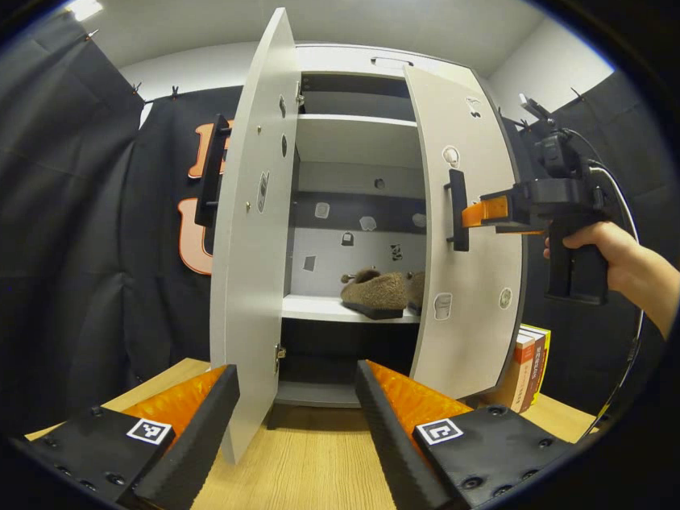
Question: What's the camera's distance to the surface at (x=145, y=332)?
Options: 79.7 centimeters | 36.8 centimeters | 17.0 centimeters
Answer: 79.7 centimeters

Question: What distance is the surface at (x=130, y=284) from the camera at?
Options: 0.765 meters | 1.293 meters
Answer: 0.765 meters

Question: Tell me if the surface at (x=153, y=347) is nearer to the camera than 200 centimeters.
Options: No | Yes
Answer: Yes

